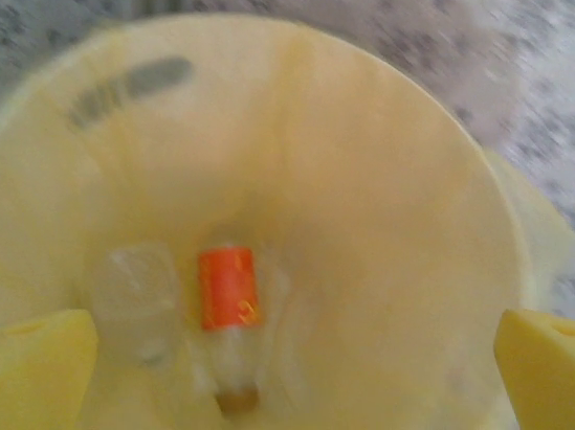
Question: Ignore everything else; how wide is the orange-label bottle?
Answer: about 5.2cm

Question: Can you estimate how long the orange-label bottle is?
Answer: about 7.3cm

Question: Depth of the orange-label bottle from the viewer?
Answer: about 40.1cm

